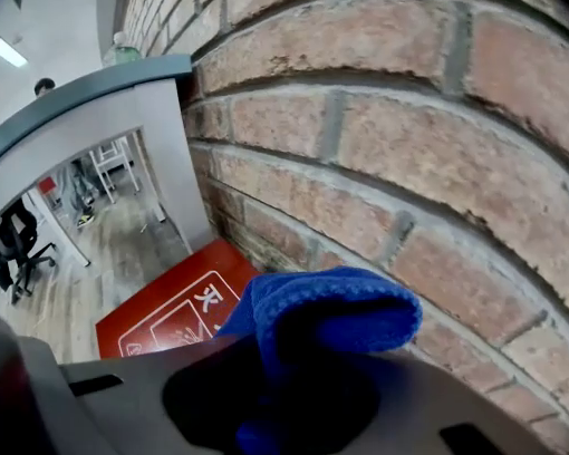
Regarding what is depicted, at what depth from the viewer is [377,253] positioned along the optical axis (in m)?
0.117

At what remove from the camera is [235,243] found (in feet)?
1.036

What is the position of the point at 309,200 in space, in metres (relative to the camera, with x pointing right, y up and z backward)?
(0.021, 0.023, -0.143)

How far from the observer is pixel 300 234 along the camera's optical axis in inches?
6.75

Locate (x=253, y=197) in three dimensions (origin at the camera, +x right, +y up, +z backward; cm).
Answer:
(-3.7, 3.6, -20.2)

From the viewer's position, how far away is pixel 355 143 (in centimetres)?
9.6

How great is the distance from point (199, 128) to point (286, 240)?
0.680ft

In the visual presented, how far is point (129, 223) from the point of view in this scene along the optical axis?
3.933ft

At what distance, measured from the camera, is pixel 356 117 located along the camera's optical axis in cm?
8.8

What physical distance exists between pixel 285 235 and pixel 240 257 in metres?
0.055

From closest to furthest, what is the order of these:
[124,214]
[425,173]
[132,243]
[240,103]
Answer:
[425,173], [240,103], [132,243], [124,214]

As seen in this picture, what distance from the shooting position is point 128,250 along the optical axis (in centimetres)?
94.4

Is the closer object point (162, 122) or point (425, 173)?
point (425, 173)

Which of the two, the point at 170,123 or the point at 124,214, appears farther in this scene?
the point at 124,214

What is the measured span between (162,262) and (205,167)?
0.916 metres

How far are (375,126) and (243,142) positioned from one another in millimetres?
129

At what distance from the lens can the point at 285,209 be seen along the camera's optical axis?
0.170 m

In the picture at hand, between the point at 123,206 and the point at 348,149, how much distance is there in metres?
2.302

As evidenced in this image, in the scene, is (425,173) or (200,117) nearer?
(425,173)

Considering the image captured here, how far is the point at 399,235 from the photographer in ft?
0.327

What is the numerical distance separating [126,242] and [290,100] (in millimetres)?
1537

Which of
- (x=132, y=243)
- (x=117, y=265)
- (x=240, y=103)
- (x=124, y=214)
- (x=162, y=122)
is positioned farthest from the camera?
(x=124, y=214)

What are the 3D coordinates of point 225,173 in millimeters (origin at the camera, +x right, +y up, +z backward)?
(-79, 76, -221)
